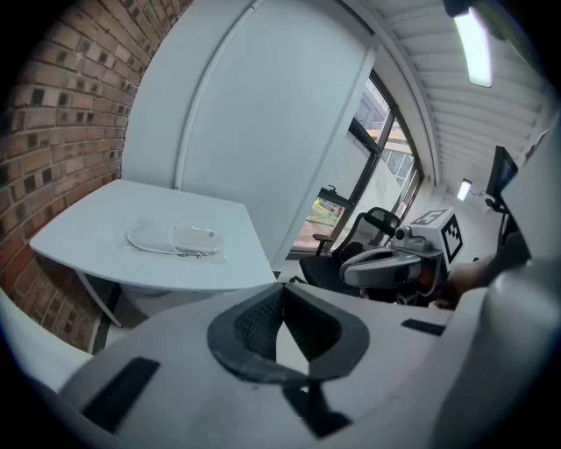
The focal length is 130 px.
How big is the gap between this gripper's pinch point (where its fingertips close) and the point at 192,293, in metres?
0.322

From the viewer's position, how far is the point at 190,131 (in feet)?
1.842

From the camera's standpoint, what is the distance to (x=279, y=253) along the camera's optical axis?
125.7 cm

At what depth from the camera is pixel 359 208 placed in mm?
1961

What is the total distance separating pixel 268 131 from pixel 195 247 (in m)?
0.772

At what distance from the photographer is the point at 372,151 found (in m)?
1.444

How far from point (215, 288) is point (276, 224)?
84.3cm

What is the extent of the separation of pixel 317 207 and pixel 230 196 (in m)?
1.226

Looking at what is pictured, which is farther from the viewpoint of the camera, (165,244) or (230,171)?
(230,171)

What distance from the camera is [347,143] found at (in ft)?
4.339

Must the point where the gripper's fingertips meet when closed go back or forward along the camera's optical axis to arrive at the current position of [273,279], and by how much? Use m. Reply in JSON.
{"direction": "forward", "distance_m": 0.280}

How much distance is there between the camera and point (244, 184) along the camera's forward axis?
0.848m

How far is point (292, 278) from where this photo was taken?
147.8cm

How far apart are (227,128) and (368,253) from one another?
872mm

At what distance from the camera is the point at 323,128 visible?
83.8 centimetres

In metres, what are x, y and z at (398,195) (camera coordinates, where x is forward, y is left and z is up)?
(2.417, -2.643, 0.583)

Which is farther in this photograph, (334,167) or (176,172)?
(334,167)

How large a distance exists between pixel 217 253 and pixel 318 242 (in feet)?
6.348

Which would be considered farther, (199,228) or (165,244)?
(199,228)

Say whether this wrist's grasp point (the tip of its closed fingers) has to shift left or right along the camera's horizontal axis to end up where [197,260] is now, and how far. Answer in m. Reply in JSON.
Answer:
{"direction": "left", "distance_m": 0.245}

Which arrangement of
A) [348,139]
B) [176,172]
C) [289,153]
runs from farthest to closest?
[348,139] → [289,153] → [176,172]

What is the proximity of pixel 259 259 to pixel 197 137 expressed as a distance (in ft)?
2.446

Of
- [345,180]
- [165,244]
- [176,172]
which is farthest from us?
[345,180]

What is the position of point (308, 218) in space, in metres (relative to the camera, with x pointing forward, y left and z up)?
(1.802, -0.371, 0.039)

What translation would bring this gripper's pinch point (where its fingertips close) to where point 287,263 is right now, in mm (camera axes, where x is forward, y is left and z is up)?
(1654, -72, -522)

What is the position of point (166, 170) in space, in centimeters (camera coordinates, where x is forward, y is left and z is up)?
(60.7, 67.8, 30.1)

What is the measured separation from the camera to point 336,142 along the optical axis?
2.889 feet
